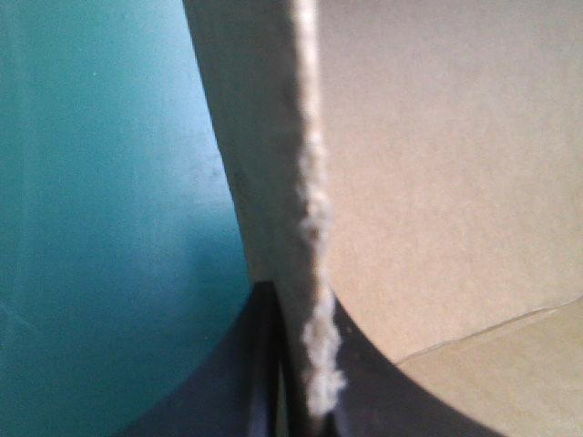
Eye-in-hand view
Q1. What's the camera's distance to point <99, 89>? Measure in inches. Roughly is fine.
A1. 13 in or so.

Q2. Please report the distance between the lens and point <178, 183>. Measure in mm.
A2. 319 mm from the camera.

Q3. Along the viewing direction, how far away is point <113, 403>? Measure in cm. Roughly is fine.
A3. I'd say 28 cm.

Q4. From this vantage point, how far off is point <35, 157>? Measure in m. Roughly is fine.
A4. 0.30 m from the camera.

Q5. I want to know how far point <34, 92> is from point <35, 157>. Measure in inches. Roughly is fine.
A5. My estimate is 2 in.

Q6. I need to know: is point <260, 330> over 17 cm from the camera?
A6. No.

